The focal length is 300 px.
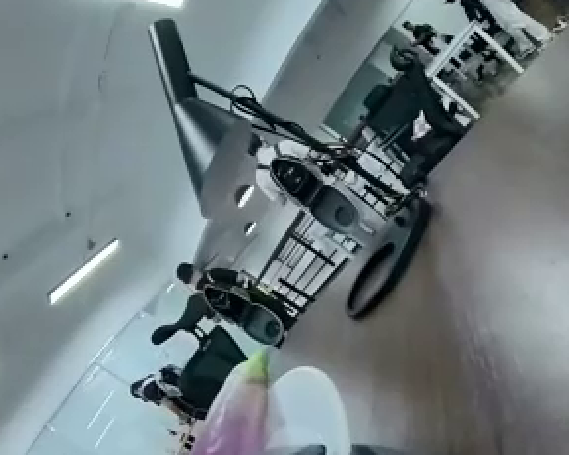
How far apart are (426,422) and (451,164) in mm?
430

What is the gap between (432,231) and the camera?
0.360 m

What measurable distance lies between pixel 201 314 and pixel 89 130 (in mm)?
2983

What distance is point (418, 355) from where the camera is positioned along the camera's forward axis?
21.5 centimetres

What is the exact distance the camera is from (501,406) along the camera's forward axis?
111 mm

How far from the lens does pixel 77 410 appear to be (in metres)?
3.147

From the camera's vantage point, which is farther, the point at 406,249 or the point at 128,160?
the point at 128,160

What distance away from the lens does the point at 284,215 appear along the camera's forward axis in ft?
15.302

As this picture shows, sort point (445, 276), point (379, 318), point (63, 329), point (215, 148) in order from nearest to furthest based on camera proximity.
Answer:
point (445, 276)
point (379, 318)
point (215, 148)
point (63, 329)

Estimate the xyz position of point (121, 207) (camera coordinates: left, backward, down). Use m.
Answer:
(2.385, -4.329, -0.361)

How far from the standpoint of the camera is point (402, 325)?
273 millimetres

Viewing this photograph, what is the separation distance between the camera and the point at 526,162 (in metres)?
0.247

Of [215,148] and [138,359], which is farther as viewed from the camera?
[138,359]

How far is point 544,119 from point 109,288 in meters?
5.214

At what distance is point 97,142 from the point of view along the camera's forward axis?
11.279 feet

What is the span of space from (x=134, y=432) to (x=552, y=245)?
4471 millimetres

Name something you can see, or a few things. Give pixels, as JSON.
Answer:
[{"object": "eggplant", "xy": [237, 410]}]

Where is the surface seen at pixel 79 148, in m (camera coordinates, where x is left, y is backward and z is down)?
(2.341, -3.282, -0.987)
